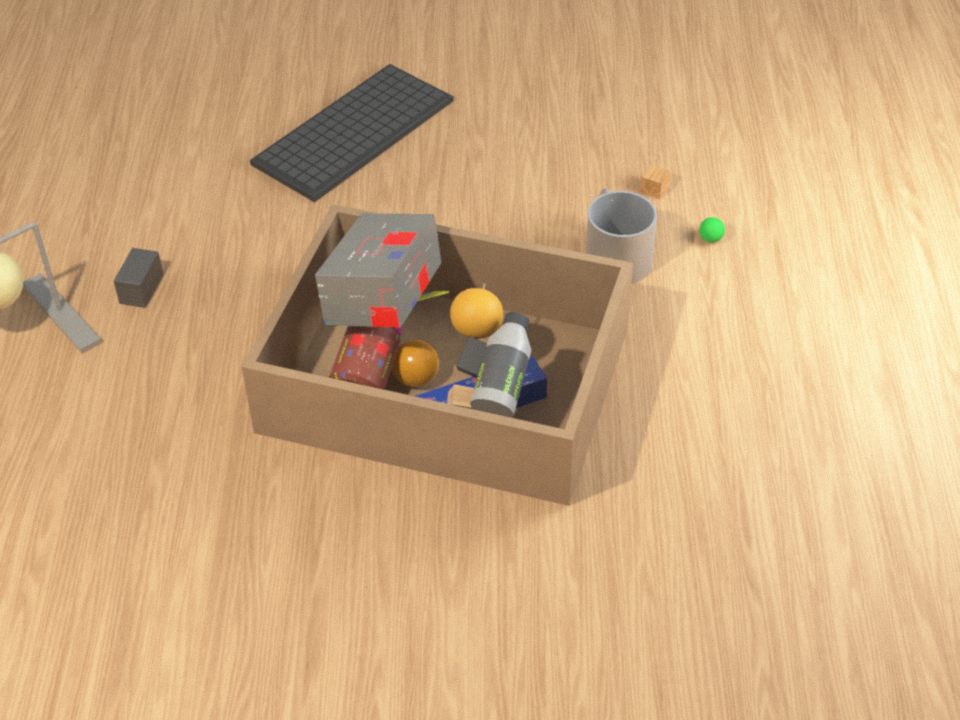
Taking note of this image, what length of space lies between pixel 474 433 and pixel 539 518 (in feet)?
0.43

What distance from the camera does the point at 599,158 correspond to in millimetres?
2244

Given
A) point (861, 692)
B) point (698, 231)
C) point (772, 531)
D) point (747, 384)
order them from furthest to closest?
point (698, 231) > point (747, 384) > point (772, 531) > point (861, 692)

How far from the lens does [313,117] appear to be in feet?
7.53

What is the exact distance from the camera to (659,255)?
6.894 feet

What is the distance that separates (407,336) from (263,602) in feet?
1.43

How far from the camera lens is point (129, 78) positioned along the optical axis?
239.0 centimetres

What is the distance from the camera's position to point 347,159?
2.22 m

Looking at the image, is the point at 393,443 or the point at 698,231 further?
the point at 698,231

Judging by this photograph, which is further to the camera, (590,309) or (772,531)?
(590,309)

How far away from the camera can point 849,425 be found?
1.89 m

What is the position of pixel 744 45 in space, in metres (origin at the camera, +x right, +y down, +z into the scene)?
(0.417, -0.496, 2.429)

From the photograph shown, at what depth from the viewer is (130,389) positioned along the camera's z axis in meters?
1.95

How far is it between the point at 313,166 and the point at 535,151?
32.4 centimetres

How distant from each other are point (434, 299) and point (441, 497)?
1.083ft

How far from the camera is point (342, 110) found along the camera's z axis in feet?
7.55

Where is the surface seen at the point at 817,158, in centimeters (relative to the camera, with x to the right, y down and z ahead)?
(49.0, -29.3, 223.8)
